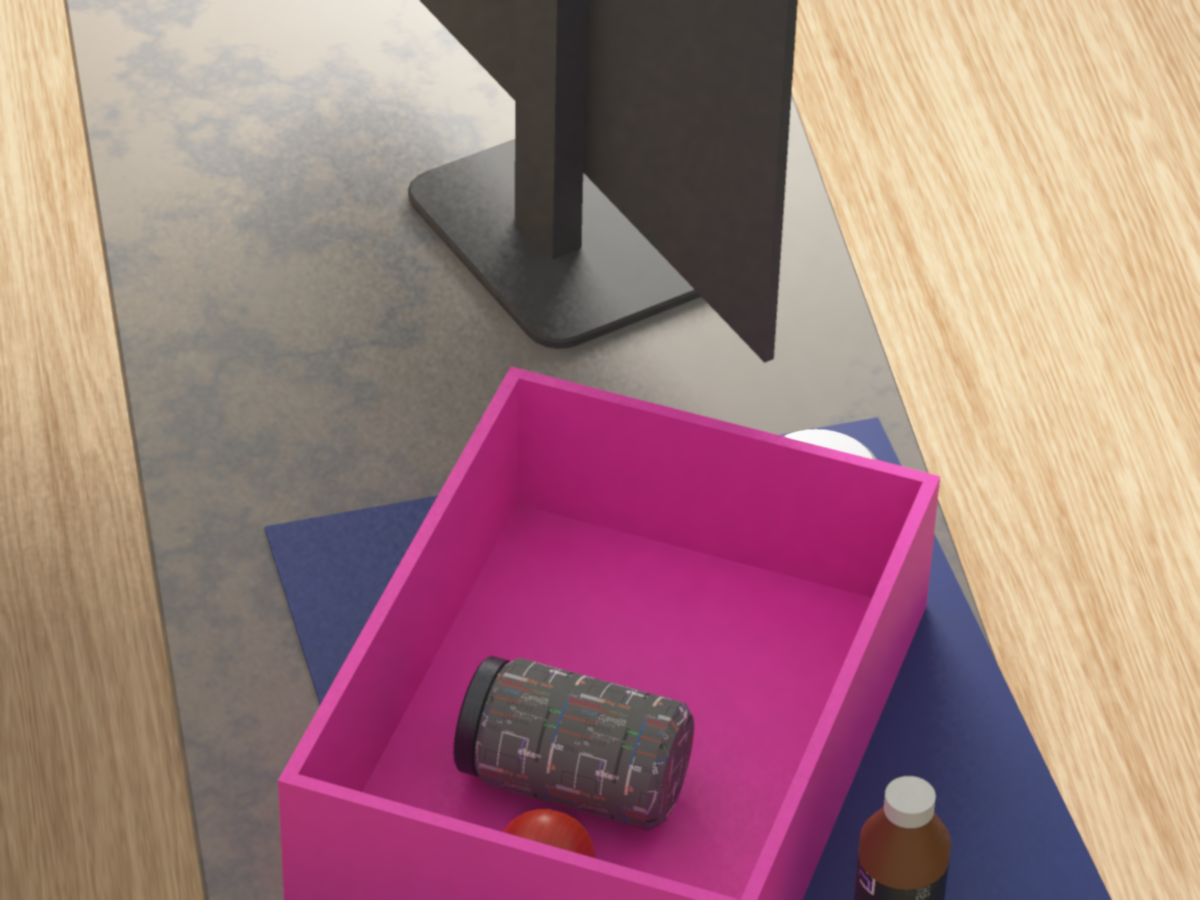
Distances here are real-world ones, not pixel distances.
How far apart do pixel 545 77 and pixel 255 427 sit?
12.67 inches

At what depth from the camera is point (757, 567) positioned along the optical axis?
109.06 inches

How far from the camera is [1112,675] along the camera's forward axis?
3.89m

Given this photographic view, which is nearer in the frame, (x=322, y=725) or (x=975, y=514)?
(x=322, y=725)

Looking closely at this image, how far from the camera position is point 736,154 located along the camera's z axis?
8.983 feet

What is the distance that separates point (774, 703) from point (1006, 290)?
168.1 cm

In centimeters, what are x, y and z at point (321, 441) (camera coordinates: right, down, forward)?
(-19.5, -0.6, 286.1)

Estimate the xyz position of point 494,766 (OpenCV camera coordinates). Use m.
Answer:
(-0.066, 0.199, 2.570)

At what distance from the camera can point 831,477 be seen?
2691 millimetres

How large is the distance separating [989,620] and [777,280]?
1.23m

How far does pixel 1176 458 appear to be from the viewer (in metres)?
4.11

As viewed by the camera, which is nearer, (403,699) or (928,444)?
(403,699)

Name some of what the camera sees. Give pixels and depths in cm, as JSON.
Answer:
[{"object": "monitor", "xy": [624, 162], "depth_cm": 289.3}, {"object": "jar", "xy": [574, 741], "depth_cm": 255.0}]

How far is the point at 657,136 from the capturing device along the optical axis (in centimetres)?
283.2

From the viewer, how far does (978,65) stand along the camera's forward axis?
15.014 feet

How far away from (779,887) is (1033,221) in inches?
79.20

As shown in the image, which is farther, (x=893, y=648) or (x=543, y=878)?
(x=893, y=648)

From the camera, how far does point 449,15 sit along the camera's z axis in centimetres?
306.7
